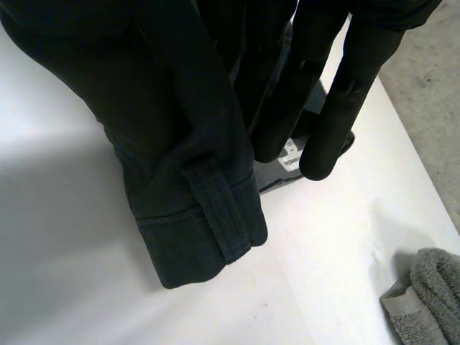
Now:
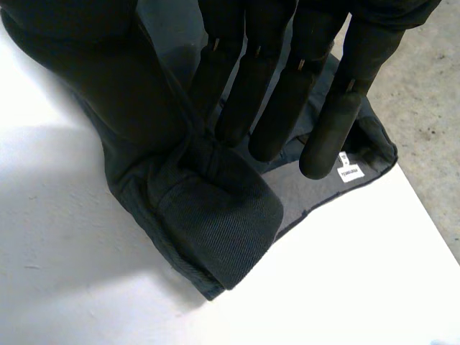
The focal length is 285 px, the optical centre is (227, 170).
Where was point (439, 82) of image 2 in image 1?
[439, 31]
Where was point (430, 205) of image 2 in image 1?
[420, 144]
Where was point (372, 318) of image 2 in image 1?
[357, 236]
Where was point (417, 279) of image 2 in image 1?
[396, 208]
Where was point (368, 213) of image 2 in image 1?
[361, 163]
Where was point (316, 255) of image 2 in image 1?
[321, 200]
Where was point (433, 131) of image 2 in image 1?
[428, 79]
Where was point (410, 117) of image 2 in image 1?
[409, 65]
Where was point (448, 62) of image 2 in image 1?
[449, 11]
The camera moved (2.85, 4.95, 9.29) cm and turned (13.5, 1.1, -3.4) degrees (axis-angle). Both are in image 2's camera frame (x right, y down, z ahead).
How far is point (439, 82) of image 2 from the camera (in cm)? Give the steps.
Match in image 1: (439, 31)
Lens distortion: small
Without the rotation = (439, 31) rotated by (-13.5, -1.1, 3.4) degrees = (421, 119)
Shift in y = 119 - 82 = 37 px
Pixels from centre = 119 - 170 = -51 px
Depth = (focal length × move down - pixels from centre × move ahead) / shift = (285 × 4.95 - (-51) × 9.29) / 37 = (1410.75 - (-473.79)) / 37 = 1884.54 / 37 = 50.9 cm
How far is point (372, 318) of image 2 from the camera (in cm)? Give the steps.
Match in image 1: (357, 236)
Lens distortion: small
Without the rotation = (357, 236) rotated by (-13.5, -1.1, 3.4) degrees = (355, 320)
Shift in x = 355 - 372 = -17 px
Pixels from centre = 355 - 227 = 128 px
Depth = (focal length × move right - pixels from centre × move ahead) / shift = (285 × 2.85 - 128 × 9.29) / (-17) = (812.25 - 1189.12) / (-17) = -376.87 / (-17) = 22.2 cm
